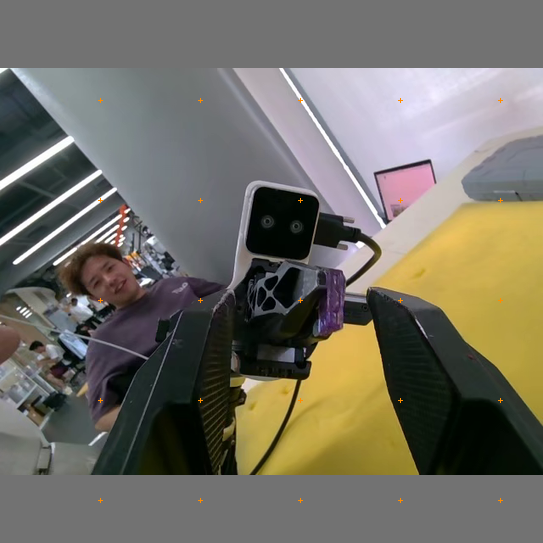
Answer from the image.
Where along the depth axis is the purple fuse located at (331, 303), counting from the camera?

About 100 millimetres.

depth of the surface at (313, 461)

About 331 millimetres.

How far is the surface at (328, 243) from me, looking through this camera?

About 223 millimetres.

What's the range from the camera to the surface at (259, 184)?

About 199 millimetres.

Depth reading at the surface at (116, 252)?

About 1066 millimetres.

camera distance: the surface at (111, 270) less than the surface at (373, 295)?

No.

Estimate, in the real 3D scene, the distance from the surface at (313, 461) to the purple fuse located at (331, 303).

About 293 millimetres.

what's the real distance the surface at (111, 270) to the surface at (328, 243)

About 966 millimetres.

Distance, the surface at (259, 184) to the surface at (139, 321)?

About 949 millimetres.

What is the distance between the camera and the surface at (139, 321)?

About 1031 millimetres.

